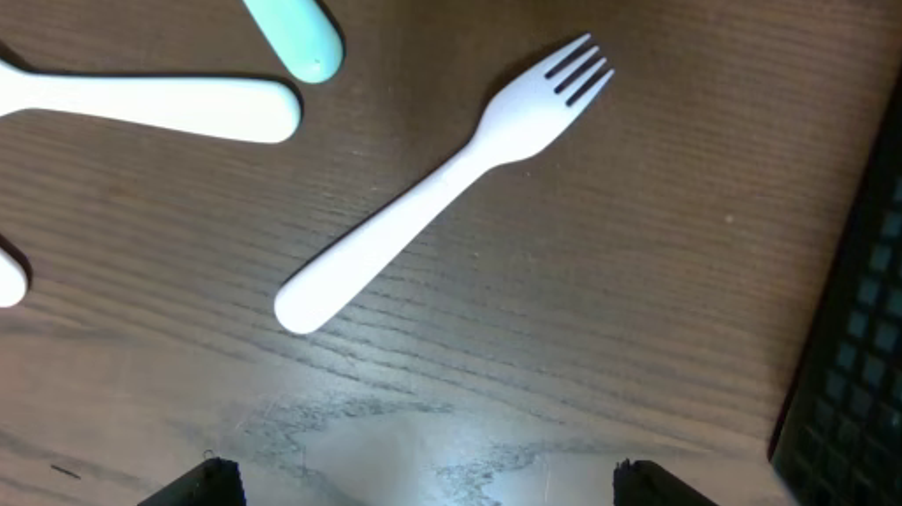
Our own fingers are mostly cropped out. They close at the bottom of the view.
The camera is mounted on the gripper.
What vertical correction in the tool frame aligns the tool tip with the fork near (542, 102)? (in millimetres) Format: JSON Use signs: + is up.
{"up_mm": 42}

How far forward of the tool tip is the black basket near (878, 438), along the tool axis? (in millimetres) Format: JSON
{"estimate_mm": 74}

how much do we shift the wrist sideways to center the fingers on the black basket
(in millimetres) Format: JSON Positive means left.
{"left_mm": -149}

